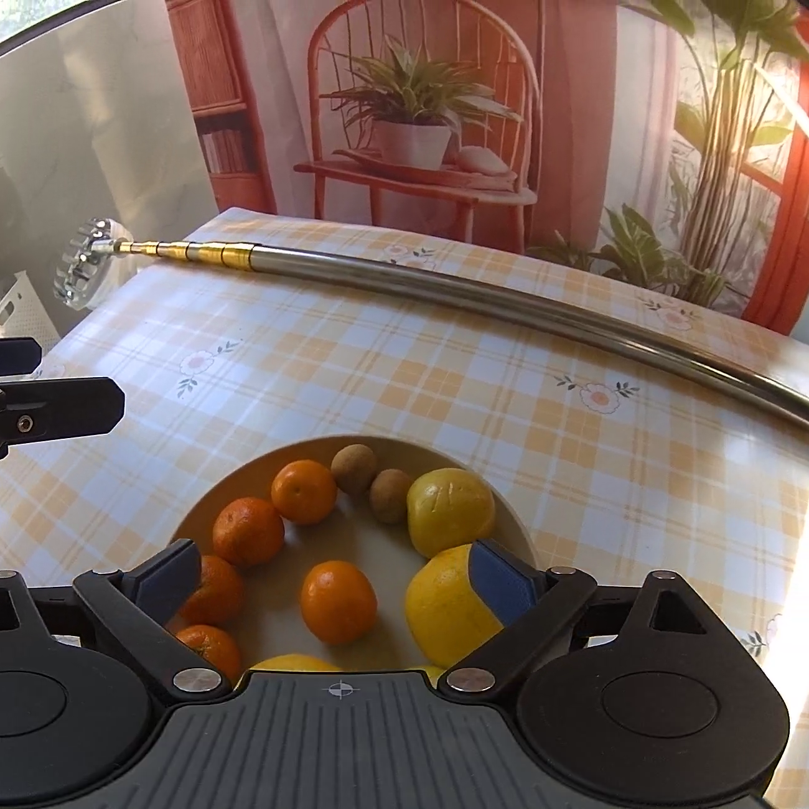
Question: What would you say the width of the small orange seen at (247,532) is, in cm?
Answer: 3.8 centimetres.

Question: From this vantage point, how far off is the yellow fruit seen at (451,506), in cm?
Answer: 21.3 centimetres.

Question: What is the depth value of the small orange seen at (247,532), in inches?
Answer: 9.1 inches.

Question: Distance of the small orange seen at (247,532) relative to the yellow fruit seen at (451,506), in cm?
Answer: 10.2 centimetres.

